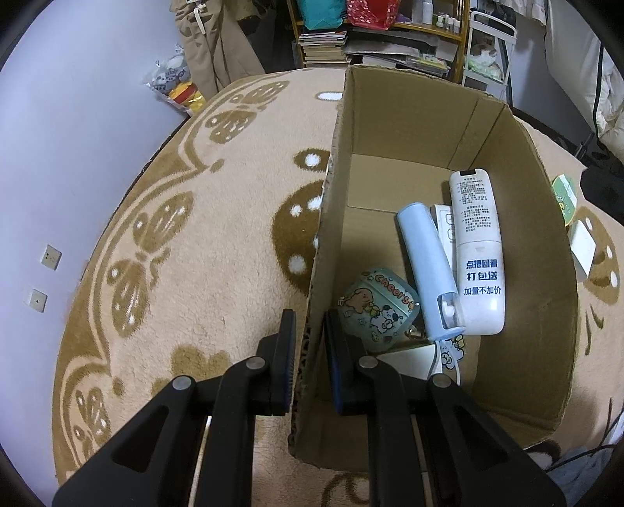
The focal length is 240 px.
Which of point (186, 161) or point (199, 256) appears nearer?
point (199, 256)

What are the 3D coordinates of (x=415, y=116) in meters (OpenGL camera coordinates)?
(0.094, 0.121, -0.171)

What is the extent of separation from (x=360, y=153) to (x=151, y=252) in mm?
262

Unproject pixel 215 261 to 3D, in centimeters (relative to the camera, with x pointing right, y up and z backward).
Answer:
(-8.8, -0.6, -21.7)

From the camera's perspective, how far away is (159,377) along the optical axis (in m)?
0.18

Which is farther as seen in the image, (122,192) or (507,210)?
(122,192)

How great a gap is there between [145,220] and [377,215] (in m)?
0.29

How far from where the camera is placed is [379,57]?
0.70m

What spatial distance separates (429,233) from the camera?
167mm

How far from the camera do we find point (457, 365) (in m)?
0.15

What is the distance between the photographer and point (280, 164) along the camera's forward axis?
253 mm

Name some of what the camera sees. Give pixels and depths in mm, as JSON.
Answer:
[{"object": "white remote", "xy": [478, 254], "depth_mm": 148}, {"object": "cartoon-printed earbud case", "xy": [376, 308], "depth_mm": 154}, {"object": "white charger", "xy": [413, 361], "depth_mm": 140}, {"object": "beige patterned rug", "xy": [195, 254], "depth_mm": 225}, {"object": "open cardboard box", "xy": [413, 125], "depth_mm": 180}]

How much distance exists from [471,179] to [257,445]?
29.1 centimetres

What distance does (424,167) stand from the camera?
0.727 feet

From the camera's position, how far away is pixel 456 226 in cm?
16.9

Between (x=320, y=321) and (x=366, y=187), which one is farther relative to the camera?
(x=366, y=187)

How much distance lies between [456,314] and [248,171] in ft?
0.82

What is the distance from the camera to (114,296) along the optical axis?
0.748 feet
